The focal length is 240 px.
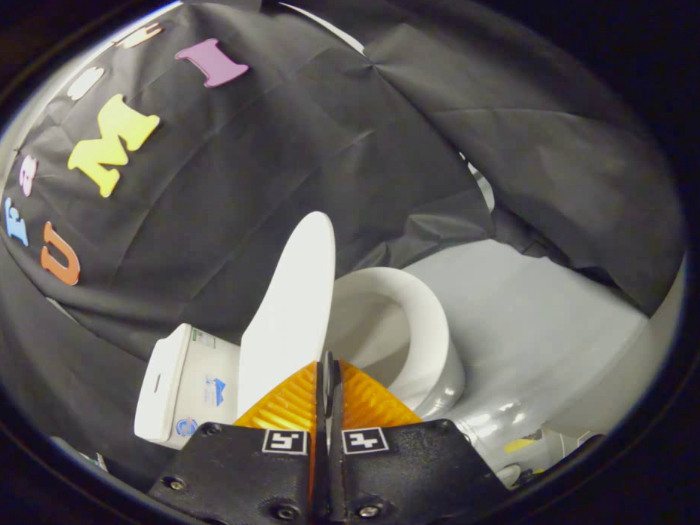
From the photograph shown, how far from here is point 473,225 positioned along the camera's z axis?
2.913 ft

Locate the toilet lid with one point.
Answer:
(293, 293)

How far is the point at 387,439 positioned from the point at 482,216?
100.8cm

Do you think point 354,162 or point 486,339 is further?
point 354,162

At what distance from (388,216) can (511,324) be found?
26.63 inches

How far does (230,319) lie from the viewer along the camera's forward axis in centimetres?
107.3

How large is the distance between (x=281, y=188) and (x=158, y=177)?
48.0 cm

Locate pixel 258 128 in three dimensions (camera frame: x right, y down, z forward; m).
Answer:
(-0.299, -0.527, 0.662)

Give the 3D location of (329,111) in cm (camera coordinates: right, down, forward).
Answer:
(-5.8, -60.4, 68.5)

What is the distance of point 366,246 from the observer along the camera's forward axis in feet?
3.50

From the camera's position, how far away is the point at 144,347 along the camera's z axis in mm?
903

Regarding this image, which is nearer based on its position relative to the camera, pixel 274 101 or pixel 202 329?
pixel 274 101

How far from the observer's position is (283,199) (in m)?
0.85

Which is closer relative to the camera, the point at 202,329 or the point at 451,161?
the point at 451,161

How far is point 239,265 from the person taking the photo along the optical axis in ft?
3.08

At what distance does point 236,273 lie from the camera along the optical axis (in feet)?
3.13

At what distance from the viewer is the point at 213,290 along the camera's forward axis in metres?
0.96

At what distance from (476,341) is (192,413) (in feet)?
2.30
